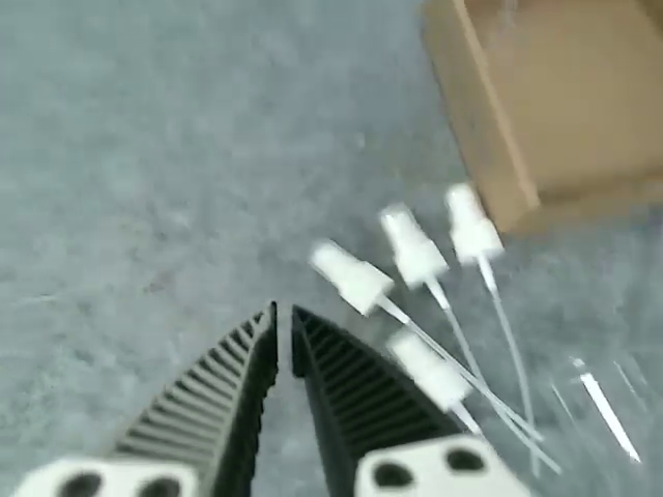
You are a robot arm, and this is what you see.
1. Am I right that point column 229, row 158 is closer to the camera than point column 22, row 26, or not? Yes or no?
Yes.
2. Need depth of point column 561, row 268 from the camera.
Approx. 25.3 cm.
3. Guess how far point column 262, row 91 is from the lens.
Approx. 30.0 cm.
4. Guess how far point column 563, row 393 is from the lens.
Approx. 23.3 cm.
